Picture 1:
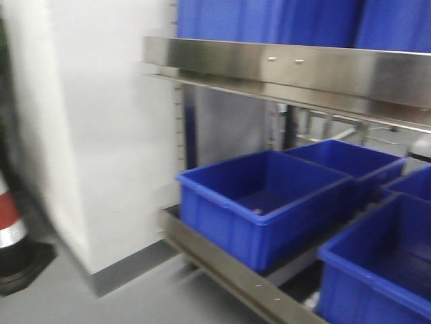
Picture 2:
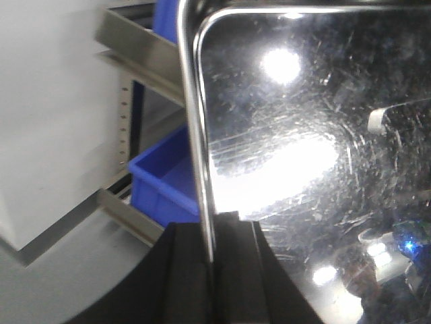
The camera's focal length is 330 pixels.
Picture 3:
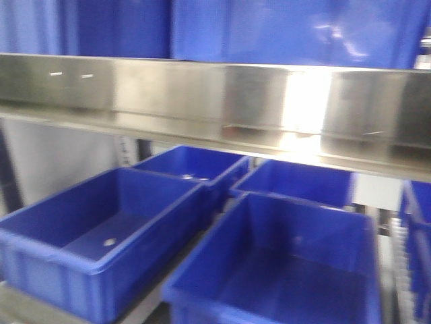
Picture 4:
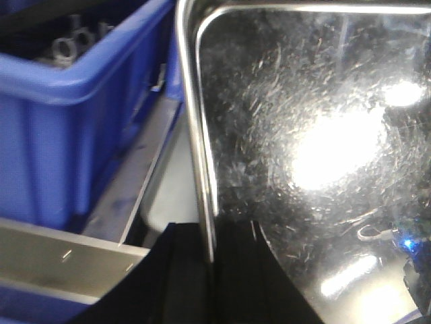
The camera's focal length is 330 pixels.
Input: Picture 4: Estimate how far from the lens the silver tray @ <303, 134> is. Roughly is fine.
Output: 15 cm
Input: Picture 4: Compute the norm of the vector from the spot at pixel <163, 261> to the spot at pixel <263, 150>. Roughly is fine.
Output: 7 cm
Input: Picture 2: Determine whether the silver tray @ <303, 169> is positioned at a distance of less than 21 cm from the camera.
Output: yes
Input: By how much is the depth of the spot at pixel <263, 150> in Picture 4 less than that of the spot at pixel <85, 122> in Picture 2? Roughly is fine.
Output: 82 cm
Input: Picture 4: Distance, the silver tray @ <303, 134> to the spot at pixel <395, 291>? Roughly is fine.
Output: 9 cm
